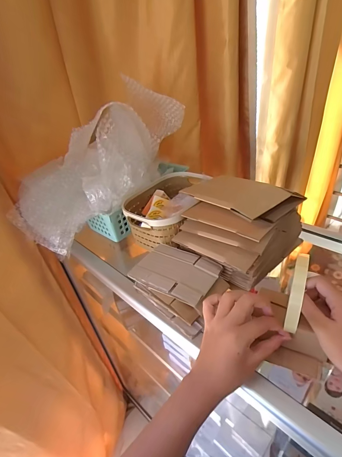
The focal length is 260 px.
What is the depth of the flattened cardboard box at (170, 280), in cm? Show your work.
Edges: (136, 263), (208, 295)
True span ≈ 14.0 cm
Span in pixels = √((208 - 136)² + (295 - 263)²) = 79 px
Depth = focal length · true span / span in pixels = 260 · 14.0 / 79 = 46.1 cm
